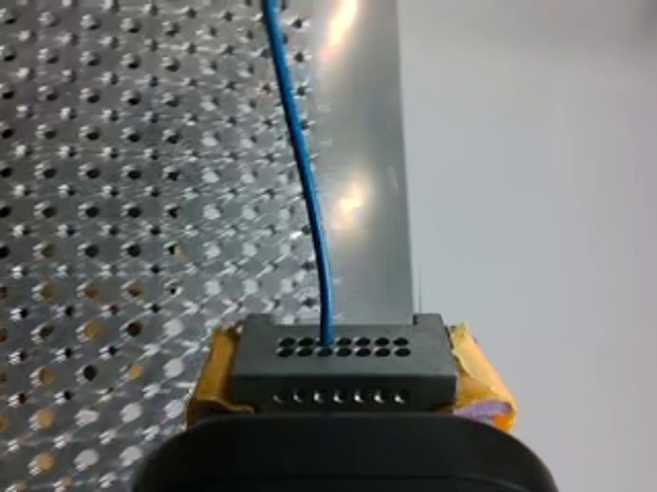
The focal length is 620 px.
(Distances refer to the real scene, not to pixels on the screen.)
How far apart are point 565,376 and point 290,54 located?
975 millimetres

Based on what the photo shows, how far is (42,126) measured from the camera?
1.025ft

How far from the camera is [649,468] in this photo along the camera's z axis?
3.776 feet

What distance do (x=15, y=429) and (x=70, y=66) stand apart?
181mm

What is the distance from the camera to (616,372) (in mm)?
1169

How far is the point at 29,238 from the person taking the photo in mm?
301

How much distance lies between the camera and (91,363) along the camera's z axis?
0.298 meters

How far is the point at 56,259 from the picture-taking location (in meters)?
0.303

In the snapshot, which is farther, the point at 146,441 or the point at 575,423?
the point at 575,423

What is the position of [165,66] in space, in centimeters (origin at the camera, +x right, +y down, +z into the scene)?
(-8.8, -9.7, 33.7)

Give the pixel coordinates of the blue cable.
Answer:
[304,185]

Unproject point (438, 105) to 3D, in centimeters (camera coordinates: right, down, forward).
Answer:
(20.8, -26.5, 117.6)

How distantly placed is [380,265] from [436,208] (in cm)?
81.4

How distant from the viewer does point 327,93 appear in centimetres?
35.6

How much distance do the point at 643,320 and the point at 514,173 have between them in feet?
1.262

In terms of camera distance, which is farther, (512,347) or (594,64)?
(594,64)

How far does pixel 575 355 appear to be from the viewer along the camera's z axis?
1.153 metres

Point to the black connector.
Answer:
[339, 361]

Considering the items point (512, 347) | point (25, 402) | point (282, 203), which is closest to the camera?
point (25, 402)
